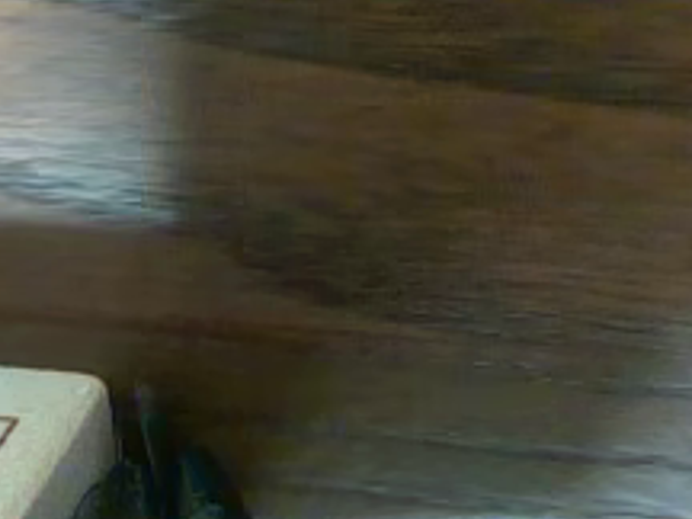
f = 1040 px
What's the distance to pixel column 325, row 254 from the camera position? 88 mm.
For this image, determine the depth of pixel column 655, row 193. 84 mm.
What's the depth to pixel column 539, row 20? 80 mm.
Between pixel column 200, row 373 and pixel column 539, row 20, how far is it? 41 mm.
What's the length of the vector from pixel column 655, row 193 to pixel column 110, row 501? 48 mm.
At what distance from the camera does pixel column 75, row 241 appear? 90 mm.
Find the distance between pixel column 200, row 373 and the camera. 93 mm.
